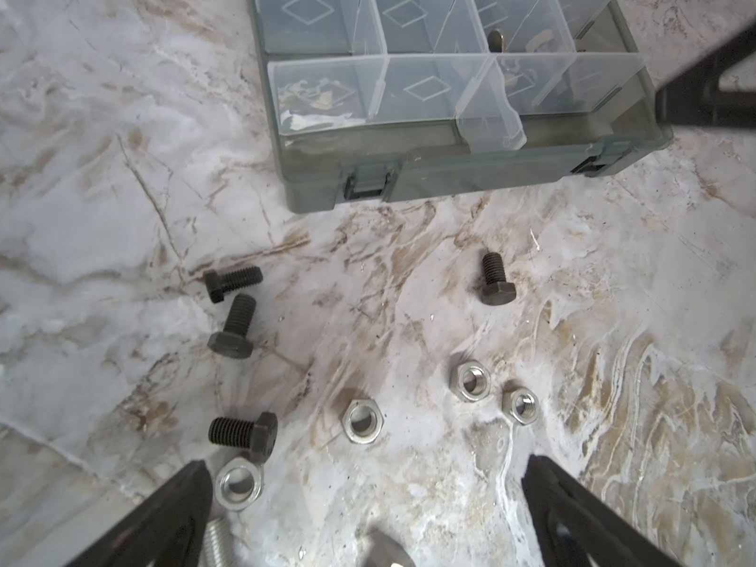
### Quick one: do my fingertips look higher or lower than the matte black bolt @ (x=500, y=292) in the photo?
lower

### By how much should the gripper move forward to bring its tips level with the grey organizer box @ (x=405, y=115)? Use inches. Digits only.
8.5

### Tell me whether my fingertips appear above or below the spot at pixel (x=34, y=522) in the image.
above

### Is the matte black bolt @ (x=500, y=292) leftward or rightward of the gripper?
right

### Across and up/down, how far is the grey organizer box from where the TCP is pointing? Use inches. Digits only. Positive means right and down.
1.1, -3.6

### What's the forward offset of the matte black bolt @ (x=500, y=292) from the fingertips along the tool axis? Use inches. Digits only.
5.1

